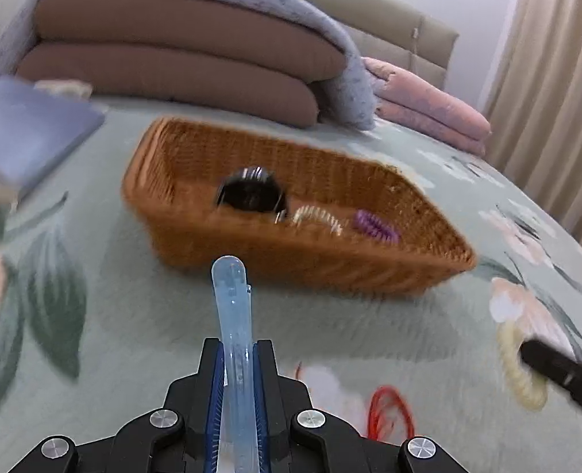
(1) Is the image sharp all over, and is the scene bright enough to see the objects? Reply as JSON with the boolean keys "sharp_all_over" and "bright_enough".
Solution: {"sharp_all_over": false, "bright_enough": true}
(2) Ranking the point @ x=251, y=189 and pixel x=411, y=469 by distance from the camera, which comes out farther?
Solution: The point @ x=251, y=189.
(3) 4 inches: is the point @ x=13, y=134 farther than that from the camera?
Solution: yep
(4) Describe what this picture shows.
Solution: A robot gripper and a light blue stick-like object are in front of an open brown box holding a few small items on a floral-patterned cloth, with cushions behind.
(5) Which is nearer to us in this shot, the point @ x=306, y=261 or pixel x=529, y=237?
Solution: The point @ x=306, y=261 sits closer.
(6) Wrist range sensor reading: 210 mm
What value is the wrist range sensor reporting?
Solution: 210 mm
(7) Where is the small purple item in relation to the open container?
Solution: Inside the container
